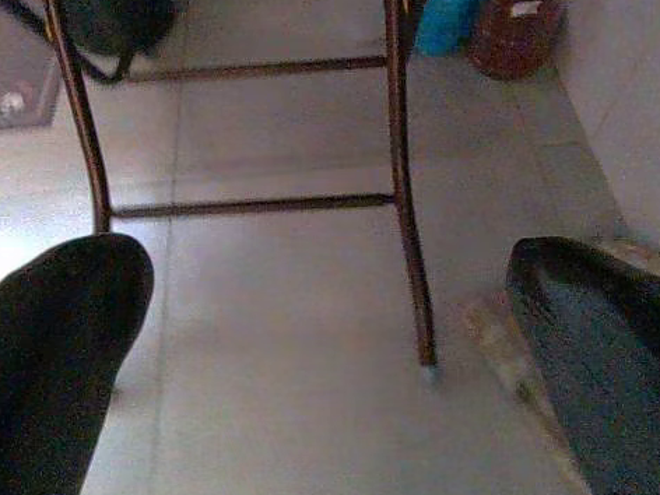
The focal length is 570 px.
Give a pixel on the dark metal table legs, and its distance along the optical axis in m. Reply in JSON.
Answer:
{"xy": [404, 132], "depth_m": 0.642}

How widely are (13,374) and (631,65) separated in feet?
2.606

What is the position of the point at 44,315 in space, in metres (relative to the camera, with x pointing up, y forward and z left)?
(-0.009, 0.073, 0.037)

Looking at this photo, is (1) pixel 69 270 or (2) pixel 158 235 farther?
(2) pixel 158 235

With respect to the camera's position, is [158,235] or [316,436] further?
[158,235]

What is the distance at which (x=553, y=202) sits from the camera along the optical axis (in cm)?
78.9

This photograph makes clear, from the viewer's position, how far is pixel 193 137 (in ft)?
2.872

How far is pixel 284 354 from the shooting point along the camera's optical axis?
2.393 feet

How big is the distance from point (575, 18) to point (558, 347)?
2.826 feet

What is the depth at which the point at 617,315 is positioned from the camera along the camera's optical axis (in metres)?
0.075

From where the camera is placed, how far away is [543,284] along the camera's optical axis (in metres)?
0.093

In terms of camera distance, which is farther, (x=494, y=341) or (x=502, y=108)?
(x=502, y=108)

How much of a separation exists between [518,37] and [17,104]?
817 mm

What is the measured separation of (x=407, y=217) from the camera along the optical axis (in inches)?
25.99

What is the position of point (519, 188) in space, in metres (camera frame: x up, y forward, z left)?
(0.085, 0.803, -0.267)

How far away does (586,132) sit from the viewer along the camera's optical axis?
84.1 cm

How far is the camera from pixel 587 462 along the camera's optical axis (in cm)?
8.4

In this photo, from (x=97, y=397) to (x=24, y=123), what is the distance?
3.197 ft
